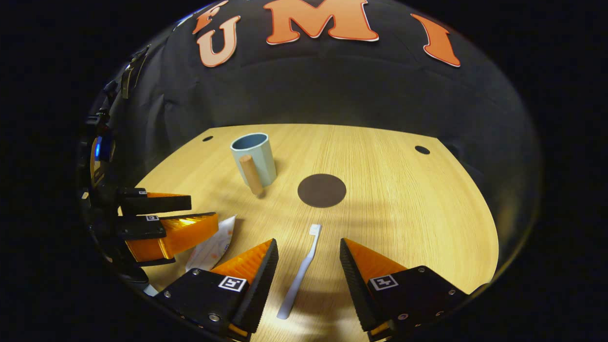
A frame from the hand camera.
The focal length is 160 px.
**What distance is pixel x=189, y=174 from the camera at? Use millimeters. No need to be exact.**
342 mm

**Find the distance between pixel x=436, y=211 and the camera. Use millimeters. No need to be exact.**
191 mm

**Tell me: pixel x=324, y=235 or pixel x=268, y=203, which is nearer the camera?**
Pixel x=324, y=235

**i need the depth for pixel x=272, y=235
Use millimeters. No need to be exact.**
195 mm

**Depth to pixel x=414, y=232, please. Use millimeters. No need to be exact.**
170 mm

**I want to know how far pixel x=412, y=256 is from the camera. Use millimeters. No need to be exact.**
139 mm

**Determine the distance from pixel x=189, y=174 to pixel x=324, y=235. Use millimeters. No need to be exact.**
383 mm

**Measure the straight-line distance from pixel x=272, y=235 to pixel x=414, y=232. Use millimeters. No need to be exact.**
208 mm

